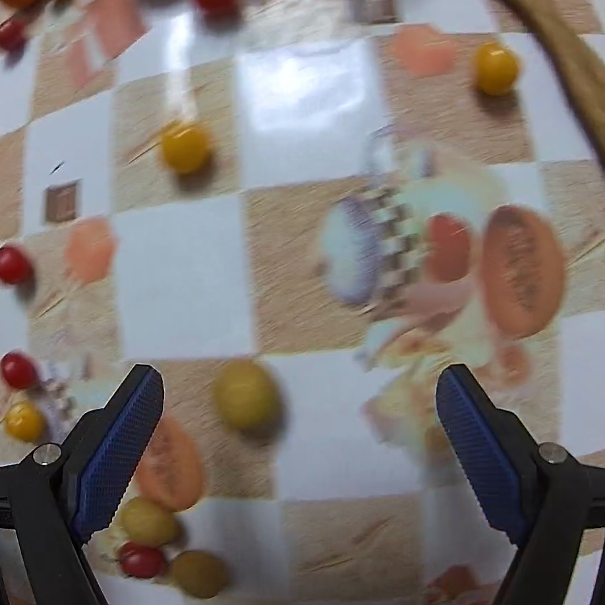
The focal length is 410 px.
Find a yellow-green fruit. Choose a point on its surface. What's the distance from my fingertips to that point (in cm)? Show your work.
Where the fingertips would meet: at (301, 375), depth ≈ 12.9 cm
Yellow-green fruit: at (246, 395), depth ≈ 13.6 cm
Forward = object depth - fingertip depth = 13.6 - 12.9 = 0.7 cm
Right of the fingertips ≈ -1.9 cm
Down from the fingertips ≈ 1.0 cm
Total distance = √(forward² + right² + down²) = √(0.7² + (-1.9)² + 1.0²) = 2.3 cm
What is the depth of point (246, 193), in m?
0.162
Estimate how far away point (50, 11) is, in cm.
18.9
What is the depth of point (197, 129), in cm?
15.2
